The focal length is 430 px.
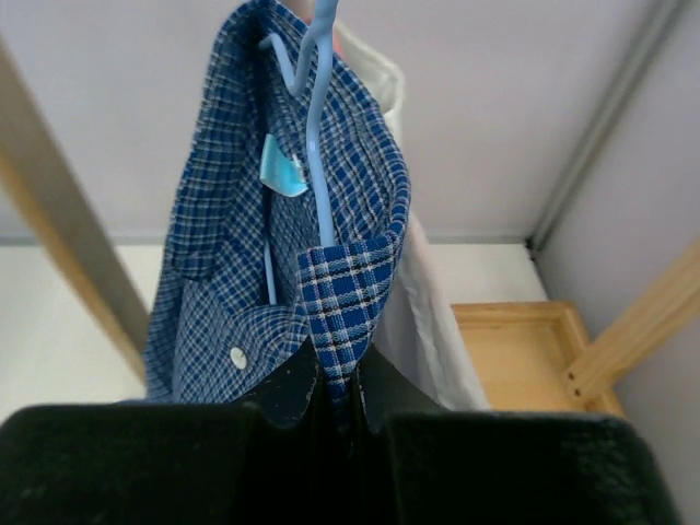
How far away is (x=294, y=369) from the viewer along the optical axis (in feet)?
0.32

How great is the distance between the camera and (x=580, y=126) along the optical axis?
0.63 m

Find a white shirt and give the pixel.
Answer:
[410,284]

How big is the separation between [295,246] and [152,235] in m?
0.64

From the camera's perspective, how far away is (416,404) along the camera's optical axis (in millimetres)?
78

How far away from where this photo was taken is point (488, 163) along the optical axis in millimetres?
671

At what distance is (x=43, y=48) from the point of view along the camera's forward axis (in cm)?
50.9

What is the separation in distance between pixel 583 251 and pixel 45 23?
2.587 ft

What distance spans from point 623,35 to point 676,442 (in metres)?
0.50

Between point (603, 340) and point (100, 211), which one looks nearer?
point (603, 340)

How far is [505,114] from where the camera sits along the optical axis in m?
0.61

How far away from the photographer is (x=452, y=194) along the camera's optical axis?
2.350ft

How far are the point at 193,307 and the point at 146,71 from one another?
44.3 cm

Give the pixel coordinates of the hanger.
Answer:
[314,143]

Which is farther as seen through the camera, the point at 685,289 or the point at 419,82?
the point at 419,82

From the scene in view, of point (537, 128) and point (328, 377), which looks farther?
point (537, 128)

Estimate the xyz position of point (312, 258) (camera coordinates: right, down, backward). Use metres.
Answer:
(-0.009, -0.002, -0.100)

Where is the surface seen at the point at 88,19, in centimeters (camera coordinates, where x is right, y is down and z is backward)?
(-30.2, -28.5, -48.8)

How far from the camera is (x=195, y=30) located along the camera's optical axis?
1.650 feet
